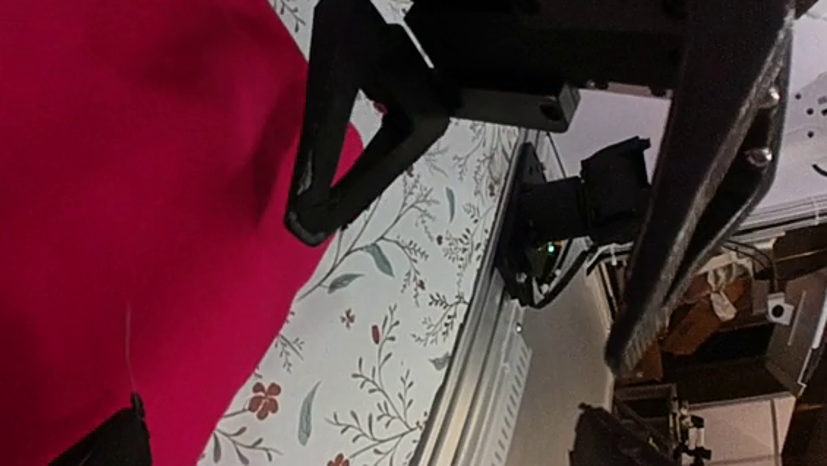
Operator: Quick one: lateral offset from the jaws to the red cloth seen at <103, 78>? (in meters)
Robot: Close to 0.091 m left.
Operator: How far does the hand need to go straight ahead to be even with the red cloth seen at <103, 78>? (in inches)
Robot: Approximately 3.7 in.
